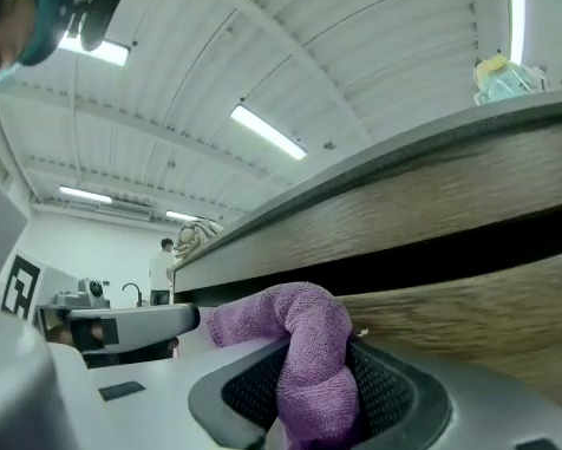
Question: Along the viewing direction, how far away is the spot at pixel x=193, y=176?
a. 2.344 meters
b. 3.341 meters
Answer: b. 3.341 meters

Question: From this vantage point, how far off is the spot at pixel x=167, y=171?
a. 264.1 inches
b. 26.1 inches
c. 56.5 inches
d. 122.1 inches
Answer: d. 122.1 inches

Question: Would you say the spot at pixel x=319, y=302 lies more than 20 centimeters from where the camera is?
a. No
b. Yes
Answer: a. No

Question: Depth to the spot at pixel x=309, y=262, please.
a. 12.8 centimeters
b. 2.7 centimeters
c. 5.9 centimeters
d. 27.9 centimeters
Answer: a. 12.8 centimeters

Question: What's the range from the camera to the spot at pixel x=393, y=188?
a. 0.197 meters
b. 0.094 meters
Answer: b. 0.094 meters

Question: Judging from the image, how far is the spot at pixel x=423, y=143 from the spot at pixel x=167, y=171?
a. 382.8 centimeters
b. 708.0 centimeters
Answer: a. 382.8 centimeters

